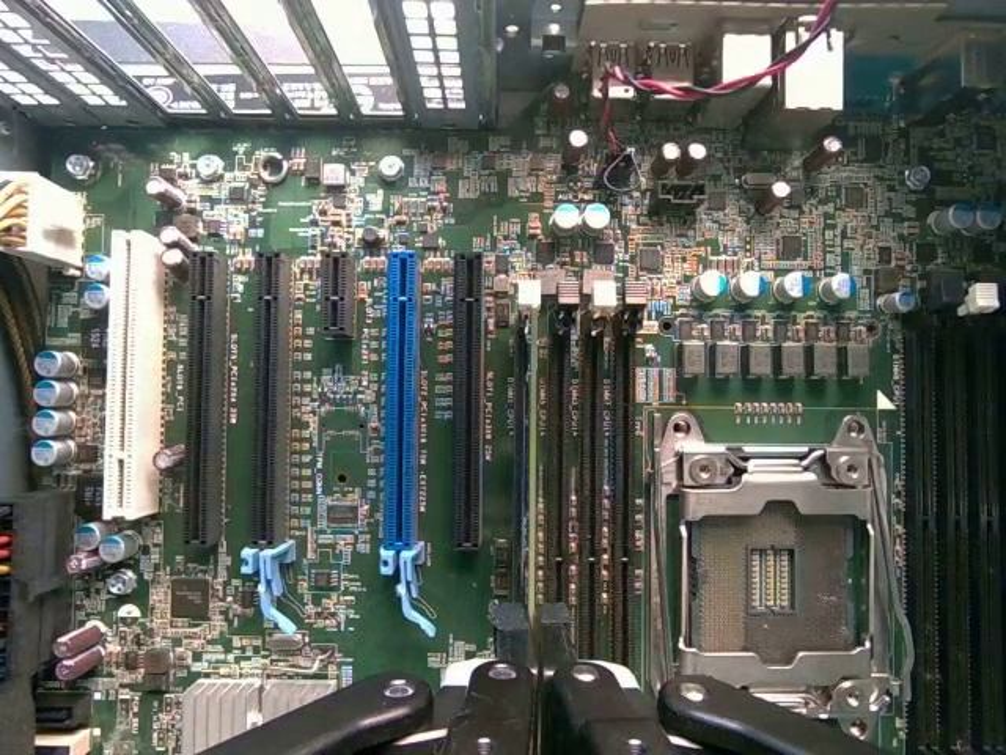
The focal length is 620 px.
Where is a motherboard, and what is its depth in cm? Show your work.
Position in the image: (385, 394)
Edges: (41, 435), (904, 431)
Size in pixels = √((904 − 41)² + (435 − 431)²) = 863 px
Actual size ≈ 27.4 cm
Depth = focal length × actual size ÷ size in pixels = 620 × 27.4 ÷ 863 = 19.7 cm
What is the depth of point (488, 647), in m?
0.196
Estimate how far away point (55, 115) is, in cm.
19.4
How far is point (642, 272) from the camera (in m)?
0.201
